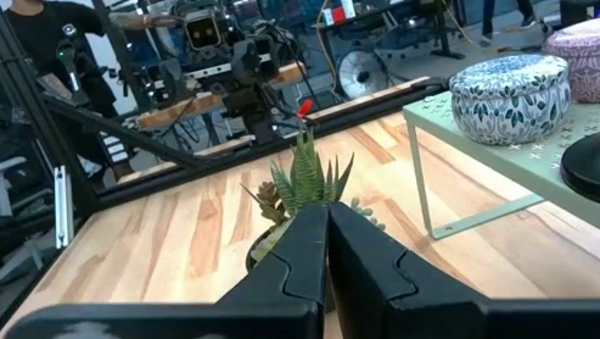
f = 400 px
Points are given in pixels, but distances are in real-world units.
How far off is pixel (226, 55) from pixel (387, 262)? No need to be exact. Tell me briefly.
Estimated: 55 centimeters.
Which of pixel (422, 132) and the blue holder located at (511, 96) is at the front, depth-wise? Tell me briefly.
The nearer one is the blue holder located at (511, 96).
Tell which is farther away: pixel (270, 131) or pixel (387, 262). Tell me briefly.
I think pixel (270, 131).
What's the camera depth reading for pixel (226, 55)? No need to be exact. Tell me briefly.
Roughly 57 centimeters from the viewpoint.
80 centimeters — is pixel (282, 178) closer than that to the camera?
Yes
